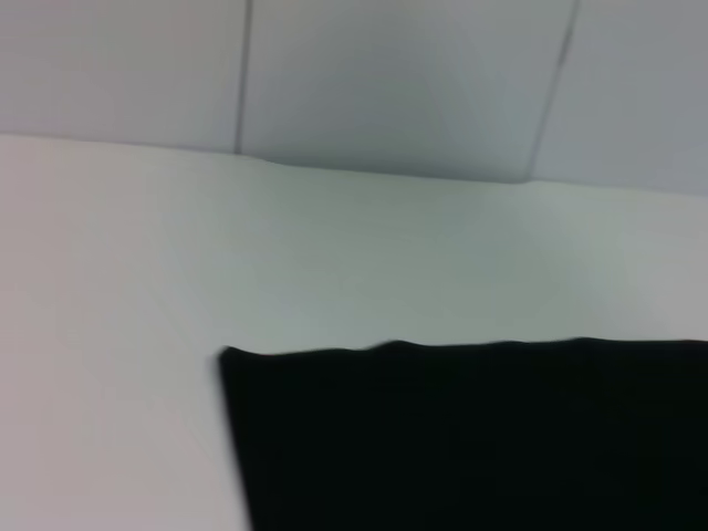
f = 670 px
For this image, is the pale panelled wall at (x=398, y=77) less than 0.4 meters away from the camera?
No.

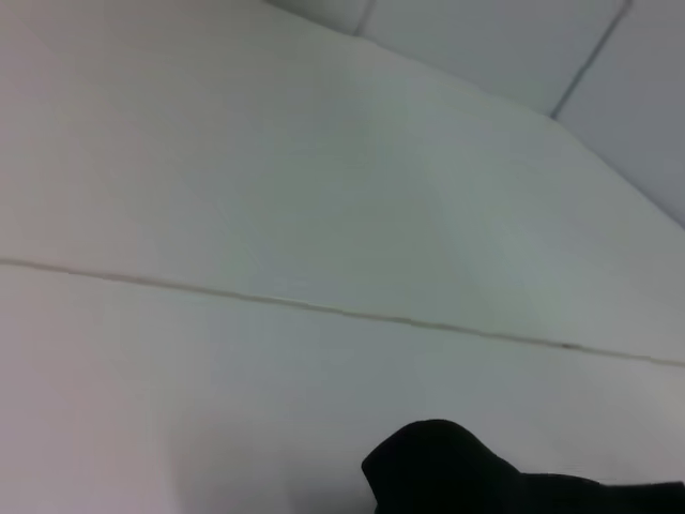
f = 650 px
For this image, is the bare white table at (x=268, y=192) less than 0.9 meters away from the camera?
Yes.

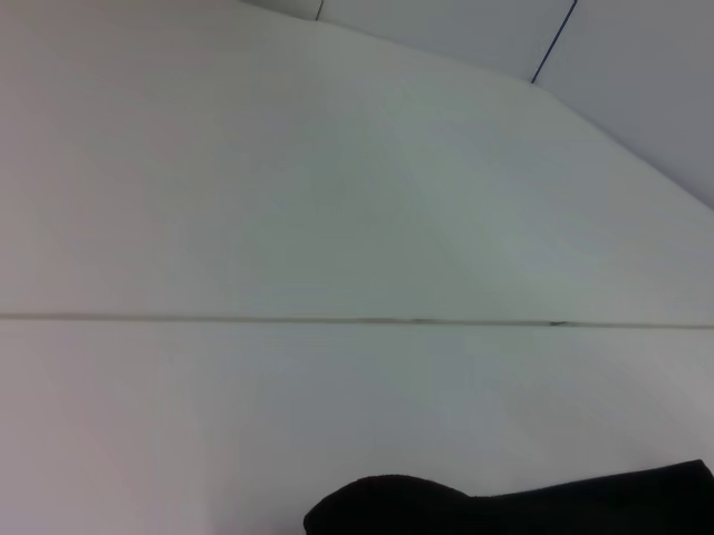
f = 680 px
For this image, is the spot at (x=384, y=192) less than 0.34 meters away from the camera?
No.

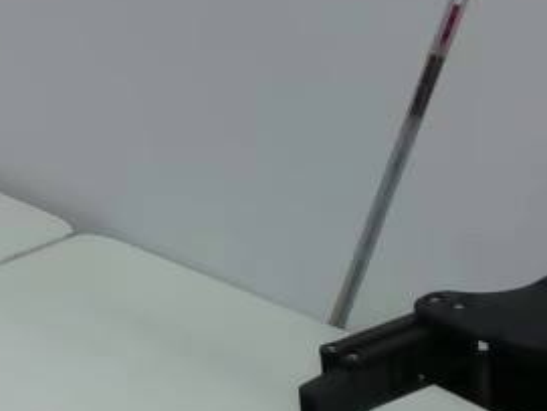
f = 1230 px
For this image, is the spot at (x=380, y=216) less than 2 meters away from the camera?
Yes.

